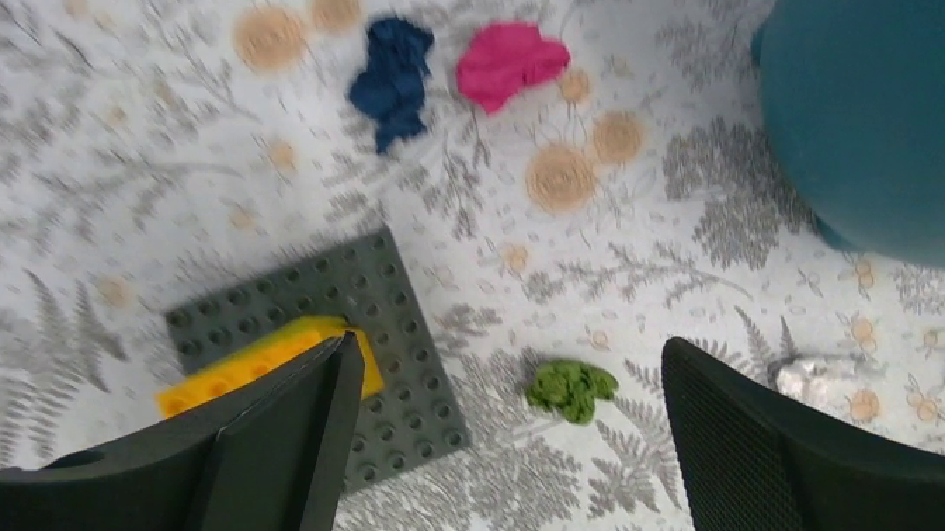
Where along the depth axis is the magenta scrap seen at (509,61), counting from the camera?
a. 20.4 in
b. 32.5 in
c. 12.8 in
c. 12.8 in
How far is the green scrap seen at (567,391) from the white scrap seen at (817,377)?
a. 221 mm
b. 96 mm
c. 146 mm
c. 146 mm
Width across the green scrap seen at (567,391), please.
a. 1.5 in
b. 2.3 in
a. 1.5 in
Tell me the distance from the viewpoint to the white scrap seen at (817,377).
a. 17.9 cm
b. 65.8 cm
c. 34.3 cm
c. 34.3 cm
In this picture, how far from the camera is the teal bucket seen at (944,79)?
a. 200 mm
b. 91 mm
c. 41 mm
a. 200 mm
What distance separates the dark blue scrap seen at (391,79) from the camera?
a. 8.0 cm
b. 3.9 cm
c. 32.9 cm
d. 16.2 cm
c. 32.9 cm
